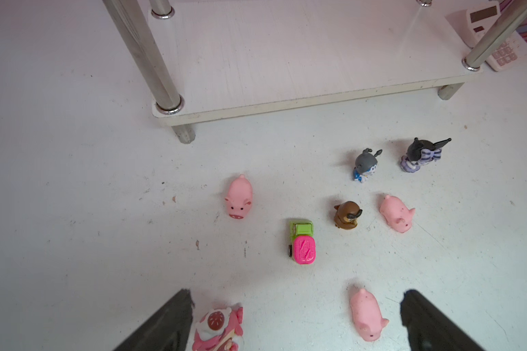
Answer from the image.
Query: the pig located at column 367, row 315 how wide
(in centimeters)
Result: Approx. 3.1 cm
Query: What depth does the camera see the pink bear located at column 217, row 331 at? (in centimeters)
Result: Approx. 18.8 cm
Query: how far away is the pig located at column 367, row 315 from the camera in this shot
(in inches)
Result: Approx. 9.6 in
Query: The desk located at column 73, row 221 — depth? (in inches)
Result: Approx. 10.4 in
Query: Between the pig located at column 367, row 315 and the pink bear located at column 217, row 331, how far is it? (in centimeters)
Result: Approx. 15.2 cm
